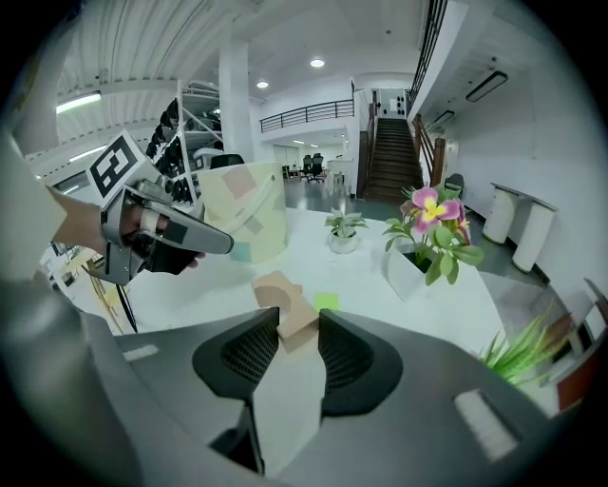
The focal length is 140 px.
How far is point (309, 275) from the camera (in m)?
0.247
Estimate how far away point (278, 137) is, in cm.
526.7
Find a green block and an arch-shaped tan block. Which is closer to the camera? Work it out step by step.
Green block: at (327, 301), depth ≈ 16.3 cm
Arch-shaped tan block: at (270, 286), depth ≈ 12.5 cm
Depths: 12.5 < 16.3
Closer: arch-shaped tan block
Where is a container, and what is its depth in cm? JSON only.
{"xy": [247, 224], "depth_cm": 23.9}
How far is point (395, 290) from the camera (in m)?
0.196
